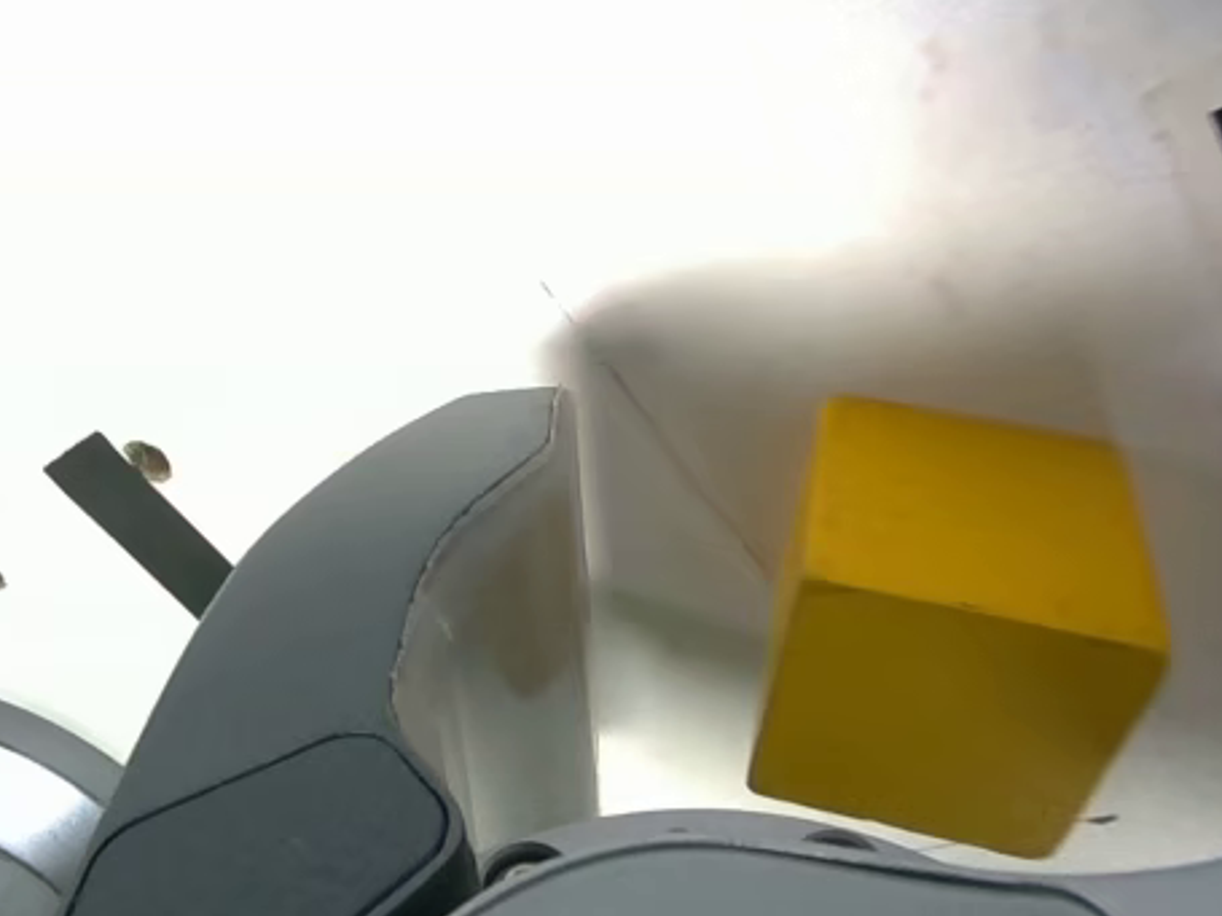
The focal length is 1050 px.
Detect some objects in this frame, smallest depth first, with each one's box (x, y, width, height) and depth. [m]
1. yellow cube: [749, 400, 419, 457], 0.115 m
2. black strip: [46, 432, 185, 186], 0.197 m

